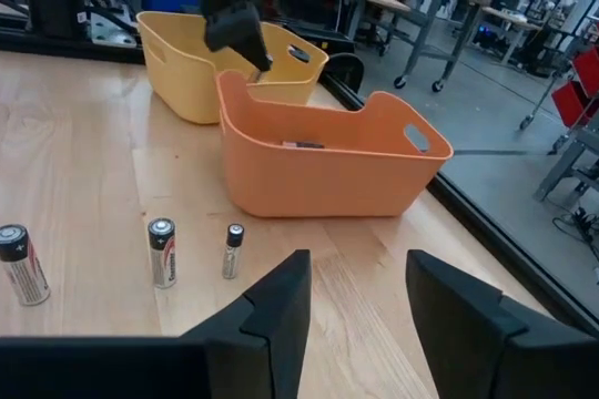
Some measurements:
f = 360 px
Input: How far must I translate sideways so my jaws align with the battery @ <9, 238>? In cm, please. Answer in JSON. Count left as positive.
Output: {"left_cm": 16.2}
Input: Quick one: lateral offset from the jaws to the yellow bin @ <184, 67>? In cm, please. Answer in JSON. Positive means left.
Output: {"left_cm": 14.5}
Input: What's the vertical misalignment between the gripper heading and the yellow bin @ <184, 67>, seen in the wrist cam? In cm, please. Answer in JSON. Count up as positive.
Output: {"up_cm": 5.6}
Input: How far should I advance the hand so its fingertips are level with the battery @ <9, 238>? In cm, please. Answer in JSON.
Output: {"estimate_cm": 5.9}
